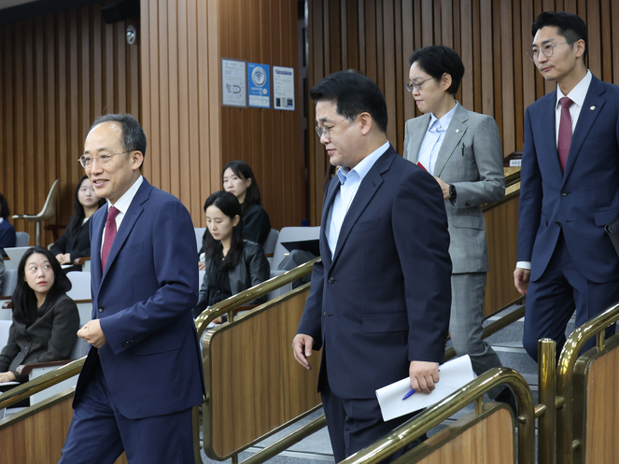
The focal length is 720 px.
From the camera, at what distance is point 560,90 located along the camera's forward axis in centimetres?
251

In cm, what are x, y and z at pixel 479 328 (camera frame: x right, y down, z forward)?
(67, 38, 283)

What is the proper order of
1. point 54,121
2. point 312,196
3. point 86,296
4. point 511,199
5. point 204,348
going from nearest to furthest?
point 204,348 < point 511,199 < point 86,296 < point 312,196 < point 54,121

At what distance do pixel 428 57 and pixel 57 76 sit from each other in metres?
7.76

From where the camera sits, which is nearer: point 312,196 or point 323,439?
point 323,439

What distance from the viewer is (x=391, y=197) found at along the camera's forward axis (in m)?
1.80

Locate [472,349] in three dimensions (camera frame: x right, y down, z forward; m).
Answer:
(0.65, 0.47, 2.83)

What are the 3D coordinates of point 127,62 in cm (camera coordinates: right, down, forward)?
(-223, -208, 878)

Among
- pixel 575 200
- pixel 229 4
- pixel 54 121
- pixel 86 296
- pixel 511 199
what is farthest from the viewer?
pixel 54 121

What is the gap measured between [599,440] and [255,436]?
5.11 ft

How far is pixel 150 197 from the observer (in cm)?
212

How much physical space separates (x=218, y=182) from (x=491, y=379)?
457 cm

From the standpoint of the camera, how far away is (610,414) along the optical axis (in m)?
2.20

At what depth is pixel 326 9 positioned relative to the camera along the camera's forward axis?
307 inches

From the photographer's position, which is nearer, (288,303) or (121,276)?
(121,276)

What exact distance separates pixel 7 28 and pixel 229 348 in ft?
27.1

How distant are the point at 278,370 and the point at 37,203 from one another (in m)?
7.25

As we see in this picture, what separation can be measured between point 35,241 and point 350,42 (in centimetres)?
478

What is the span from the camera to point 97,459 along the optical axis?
6.87 ft

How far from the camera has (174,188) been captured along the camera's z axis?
6.35m

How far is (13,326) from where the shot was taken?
3959 mm

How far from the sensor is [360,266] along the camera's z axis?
182cm

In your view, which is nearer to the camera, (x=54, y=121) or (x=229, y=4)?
(x=229, y=4)
